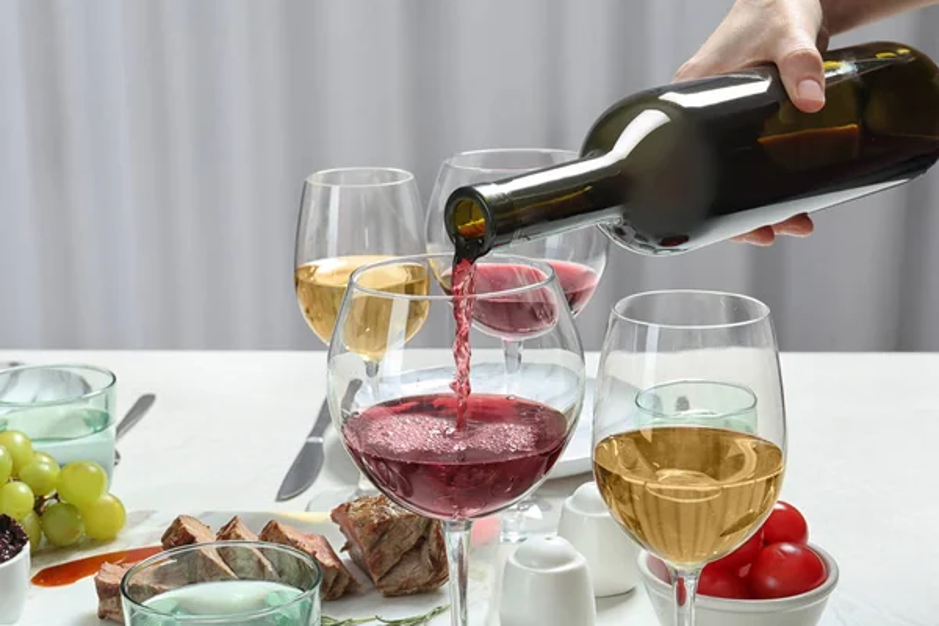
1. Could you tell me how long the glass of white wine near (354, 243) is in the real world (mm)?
183 mm
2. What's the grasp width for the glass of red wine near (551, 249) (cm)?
9.3 cm
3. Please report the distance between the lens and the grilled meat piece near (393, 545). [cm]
104.9 cm
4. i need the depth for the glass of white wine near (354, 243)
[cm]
114.8 cm
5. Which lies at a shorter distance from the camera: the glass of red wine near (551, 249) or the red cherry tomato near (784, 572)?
the red cherry tomato
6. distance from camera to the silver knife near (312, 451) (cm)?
122.2 cm
